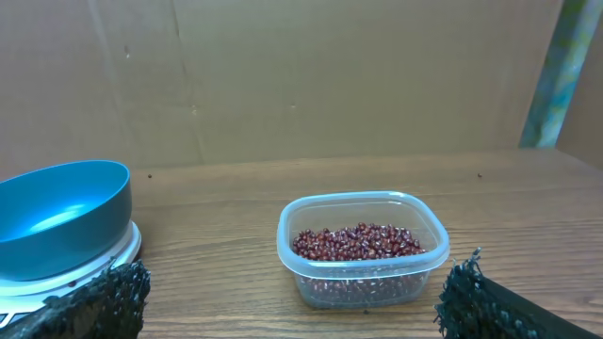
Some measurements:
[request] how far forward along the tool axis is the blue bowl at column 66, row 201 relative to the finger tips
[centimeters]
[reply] 27.2 cm along the approach axis.
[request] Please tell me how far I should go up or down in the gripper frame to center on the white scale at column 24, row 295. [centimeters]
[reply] It's 16.8 cm down.
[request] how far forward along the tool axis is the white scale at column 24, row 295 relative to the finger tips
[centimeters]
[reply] 14.7 cm along the approach axis.
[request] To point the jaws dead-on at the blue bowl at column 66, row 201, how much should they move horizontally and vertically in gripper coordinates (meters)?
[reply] You'd move 0.309 m left and 0.136 m down.
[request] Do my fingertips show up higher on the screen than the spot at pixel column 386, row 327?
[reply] Yes.
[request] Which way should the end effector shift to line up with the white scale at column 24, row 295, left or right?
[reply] Left!
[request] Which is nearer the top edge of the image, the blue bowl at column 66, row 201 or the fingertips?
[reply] The blue bowl at column 66, row 201 is nearer the top of the image than the fingertips.
